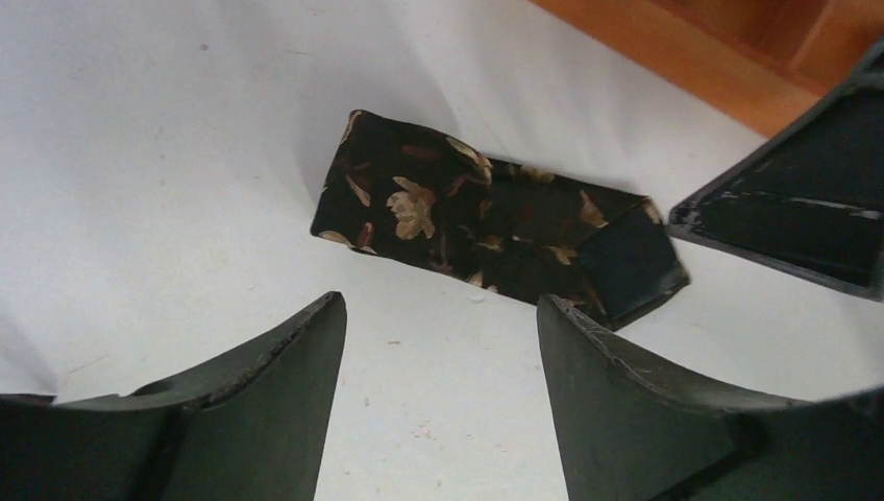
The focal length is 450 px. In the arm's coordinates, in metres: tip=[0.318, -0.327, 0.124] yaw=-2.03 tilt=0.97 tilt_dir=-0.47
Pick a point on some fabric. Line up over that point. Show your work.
Fabric: at (476, 218)
Spot straight below the gripper: (438, 299)
Error right in the image ≈ 0.019 m
Error up in the image ≈ 0.038 m
Image right, in the arm's axes = (cos(yaw), sin(yaw)) = (cos(-2.03), sin(-2.03)) = (-0.443, -0.896)
Image up, in the arm's axes = (-sin(yaw), cos(yaw)) = (0.896, -0.443)
Move = error right · image right + error up · image up = 0.019 · (-0.443, -0.896) + 0.038 · (0.896, -0.443) = (0.026, -0.034) m
Goal = tip + move = (0.318, -0.327) + (0.026, -0.034) = (0.344, -0.361) m
Length of the move = √(0.026² + (-0.034)²) = 0.043 m
Lined up already (within 0.02 m)? 0.043 ≥ 0.02, so no
